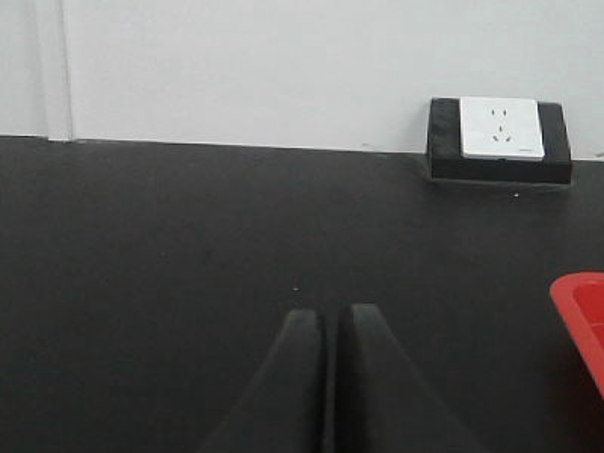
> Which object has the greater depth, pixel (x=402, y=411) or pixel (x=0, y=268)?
pixel (x=0, y=268)
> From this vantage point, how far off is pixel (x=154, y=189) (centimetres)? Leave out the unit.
74.1
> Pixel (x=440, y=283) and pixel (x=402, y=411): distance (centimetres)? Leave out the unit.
48.7
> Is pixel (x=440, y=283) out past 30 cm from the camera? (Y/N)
Y
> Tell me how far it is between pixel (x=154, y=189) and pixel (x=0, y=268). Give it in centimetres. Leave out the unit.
19.2
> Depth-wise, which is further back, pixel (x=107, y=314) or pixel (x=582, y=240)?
pixel (x=582, y=240)
